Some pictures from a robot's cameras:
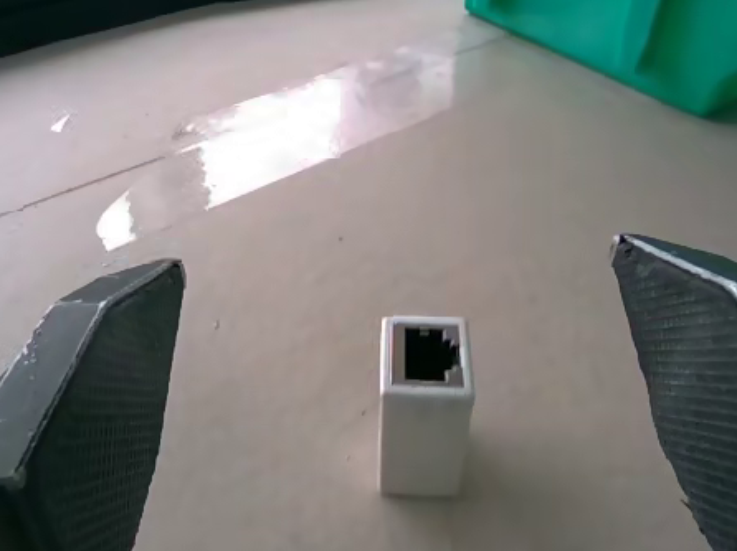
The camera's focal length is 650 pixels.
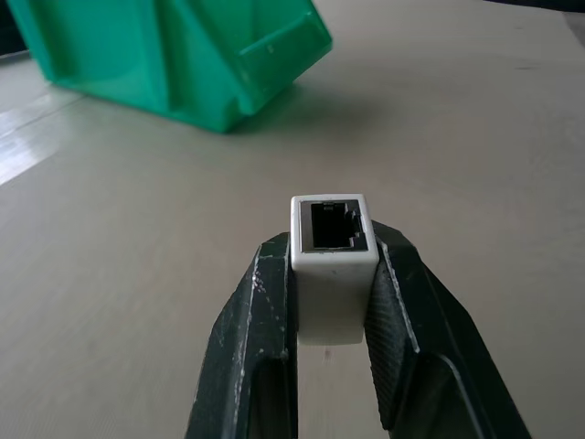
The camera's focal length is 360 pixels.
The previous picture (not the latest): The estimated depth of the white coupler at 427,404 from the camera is 119 mm.
